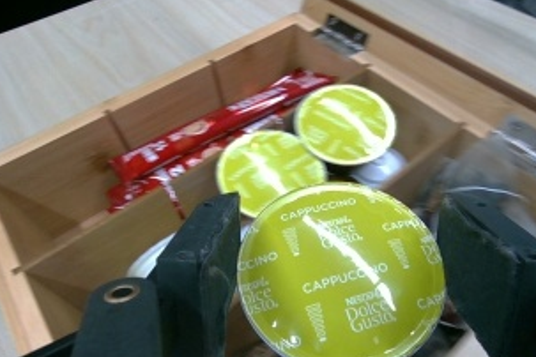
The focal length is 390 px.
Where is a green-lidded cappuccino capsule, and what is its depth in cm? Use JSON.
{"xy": [340, 269], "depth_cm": 8.0}
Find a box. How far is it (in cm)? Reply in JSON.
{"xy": [59, 253], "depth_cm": 16.6}
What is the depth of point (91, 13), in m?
0.427
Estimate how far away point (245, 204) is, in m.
0.178
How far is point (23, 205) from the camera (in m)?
0.216
